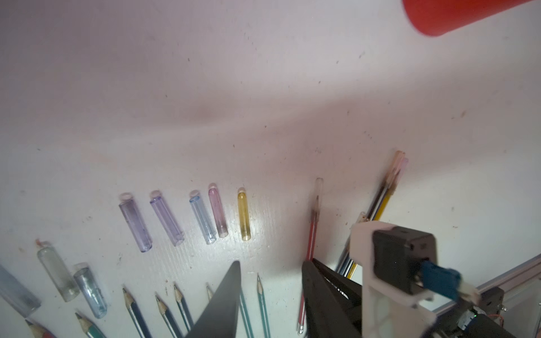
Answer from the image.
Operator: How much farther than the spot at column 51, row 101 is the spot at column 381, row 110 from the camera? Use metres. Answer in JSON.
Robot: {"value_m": 0.082}
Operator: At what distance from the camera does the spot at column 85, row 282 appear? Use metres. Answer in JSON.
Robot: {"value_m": 0.166}
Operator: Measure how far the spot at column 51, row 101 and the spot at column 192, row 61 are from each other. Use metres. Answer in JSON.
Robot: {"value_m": 0.106}
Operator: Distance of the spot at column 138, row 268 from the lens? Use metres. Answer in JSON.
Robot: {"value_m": 0.181}
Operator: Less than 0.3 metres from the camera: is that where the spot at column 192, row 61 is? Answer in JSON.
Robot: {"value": true}
